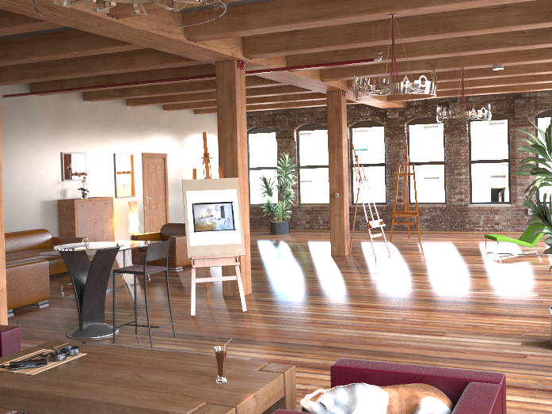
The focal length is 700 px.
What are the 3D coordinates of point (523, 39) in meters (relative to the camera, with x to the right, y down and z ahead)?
(3.13, -2.12, 9.02)

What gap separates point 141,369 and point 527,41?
279 inches

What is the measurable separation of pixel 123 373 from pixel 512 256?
10.0 metres

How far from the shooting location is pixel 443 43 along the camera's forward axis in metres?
9.41

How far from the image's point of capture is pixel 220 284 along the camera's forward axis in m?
10.2

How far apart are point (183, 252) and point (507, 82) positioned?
22.3 ft

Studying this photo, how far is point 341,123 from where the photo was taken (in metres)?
13.1

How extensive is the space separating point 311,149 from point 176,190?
3.99m

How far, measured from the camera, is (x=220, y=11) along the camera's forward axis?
118 inches

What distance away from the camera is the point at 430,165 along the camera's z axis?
687 inches

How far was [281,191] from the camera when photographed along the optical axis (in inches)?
710

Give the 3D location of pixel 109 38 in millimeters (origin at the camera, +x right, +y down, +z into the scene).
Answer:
(-1930, -1958, 8010)

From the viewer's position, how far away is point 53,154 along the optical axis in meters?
12.8

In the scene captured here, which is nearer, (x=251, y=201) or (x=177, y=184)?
(x=177, y=184)

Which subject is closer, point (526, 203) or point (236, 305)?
point (526, 203)

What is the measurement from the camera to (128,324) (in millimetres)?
6966

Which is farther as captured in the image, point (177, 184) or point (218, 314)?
point (177, 184)

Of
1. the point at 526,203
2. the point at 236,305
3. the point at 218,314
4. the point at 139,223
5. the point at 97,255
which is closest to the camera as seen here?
the point at 526,203

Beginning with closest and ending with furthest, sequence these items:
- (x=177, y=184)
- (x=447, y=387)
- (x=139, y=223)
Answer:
(x=447, y=387) < (x=139, y=223) < (x=177, y=184)

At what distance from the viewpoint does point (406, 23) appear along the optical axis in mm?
8125

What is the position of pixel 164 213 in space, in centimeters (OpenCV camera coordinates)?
(-263, 15, 1638)

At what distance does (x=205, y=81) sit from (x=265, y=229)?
729 centimetres

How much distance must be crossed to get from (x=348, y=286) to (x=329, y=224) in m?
8.60
